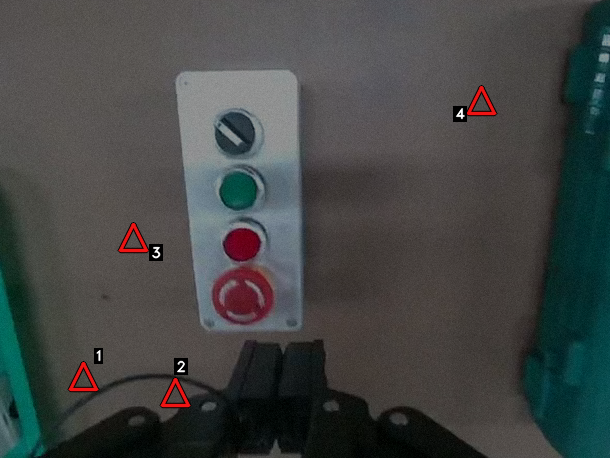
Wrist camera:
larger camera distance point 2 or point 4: point 2
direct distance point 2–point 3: 6.0 inches
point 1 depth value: 14.5 inches
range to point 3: 13.0 inches
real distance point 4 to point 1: 16.4 inches
